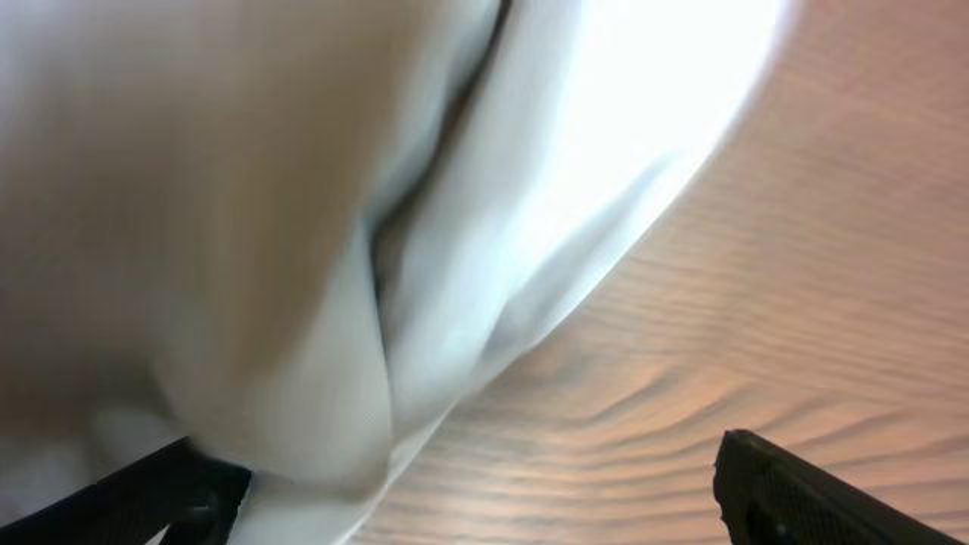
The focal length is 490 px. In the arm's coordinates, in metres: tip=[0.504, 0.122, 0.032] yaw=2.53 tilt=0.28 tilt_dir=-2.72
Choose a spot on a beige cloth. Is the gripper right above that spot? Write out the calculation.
Beige cloth: pixel (318, 217)
Where the gripper would land: (462, 369)
Gap right in the image: about -0.035 m
Gap up in the image: about 0.041 m
Image right, in the arm's axes = (cos(yaw), sin(yaw)) = (cos(2.53), sin(2.53)) = (-0.819, 0.574)
Image up, in the arm's axes = (-sin(yaw), cos(yaw)) = (-0.574, -0.819)
Move = gap right * image right + gap up * image up = -0.035 * (-0.819, 0.574) + 0.041 * (-0.574, -0.819) = (0.005, -0.054) m
New position = tip + move = (0.504, 0.122) + (0.005, -0.054) = (0.509, 0.068) m
Distance to move = sqrt(0.005^2 + (-0.054)^2) = 0.054 m
Lined up (within 0.02 m)? 0.054 >= 0.02, so no
